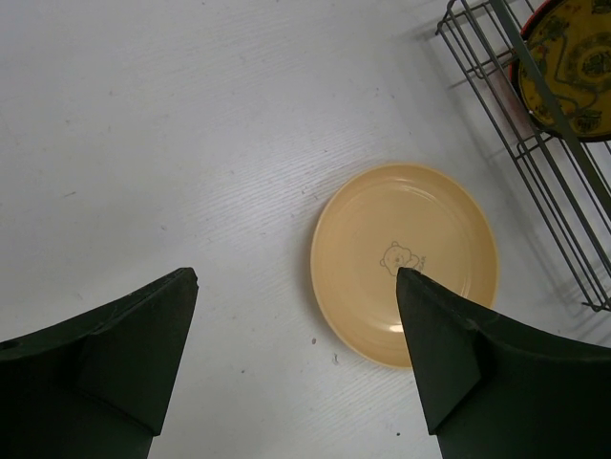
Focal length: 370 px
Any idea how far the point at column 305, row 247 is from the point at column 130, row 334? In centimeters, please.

Looks like 27.0 cm.

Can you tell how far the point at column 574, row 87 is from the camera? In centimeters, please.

It's roughly 37.9 cm from the lens.

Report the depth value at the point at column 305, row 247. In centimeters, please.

That's 36.3 cm.

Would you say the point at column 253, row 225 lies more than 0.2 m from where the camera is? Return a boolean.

true

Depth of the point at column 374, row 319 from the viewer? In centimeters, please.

36.6 cm or so.

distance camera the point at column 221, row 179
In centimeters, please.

That's 35.1 cm.

